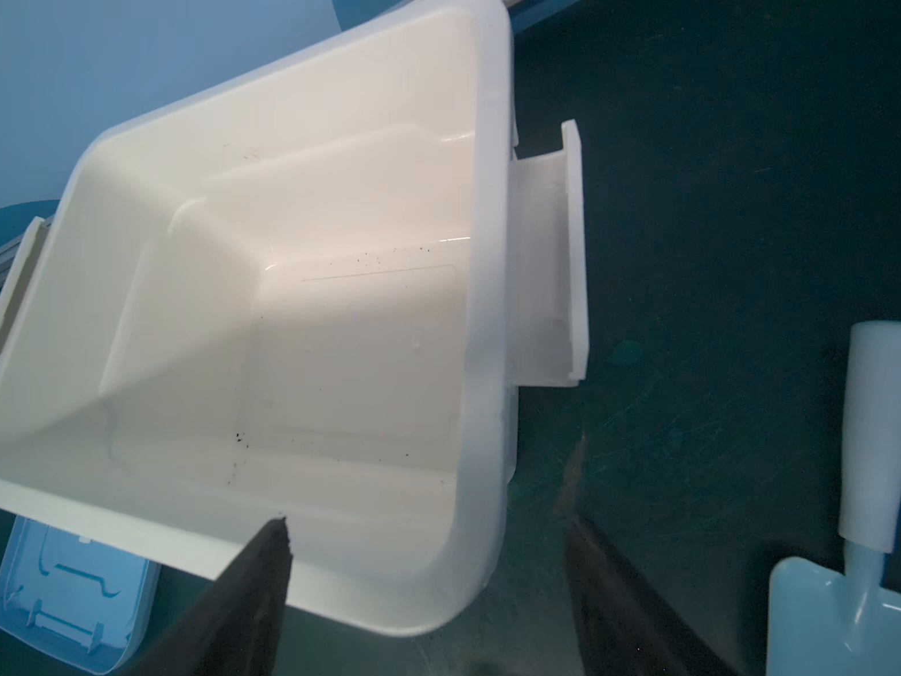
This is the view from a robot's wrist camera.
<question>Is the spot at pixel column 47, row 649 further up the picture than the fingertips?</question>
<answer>No.</answer>
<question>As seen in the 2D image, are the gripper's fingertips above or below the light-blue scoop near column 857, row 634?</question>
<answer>The gripper's fingertips appear above the light-blue scoop near column 857, row 634 in the 2D image.</answer>
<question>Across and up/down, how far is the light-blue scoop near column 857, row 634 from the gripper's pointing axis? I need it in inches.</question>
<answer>To line the gripper up with the light-blue scoop near column 857, row 634 in its own frame, it should move 8.2in right and 4.8in down.</answer>
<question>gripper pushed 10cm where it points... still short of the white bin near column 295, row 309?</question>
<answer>yes</answer>
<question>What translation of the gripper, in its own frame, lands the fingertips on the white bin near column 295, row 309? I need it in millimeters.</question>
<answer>The fingertips will meet the white bin near column 295, row 309 after a gripper-frame move of 120mm left, 81mm down and 286mm forward.</answer>
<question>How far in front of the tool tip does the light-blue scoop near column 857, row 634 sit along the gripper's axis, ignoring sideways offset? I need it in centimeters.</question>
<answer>3.5cm or so.</answer>
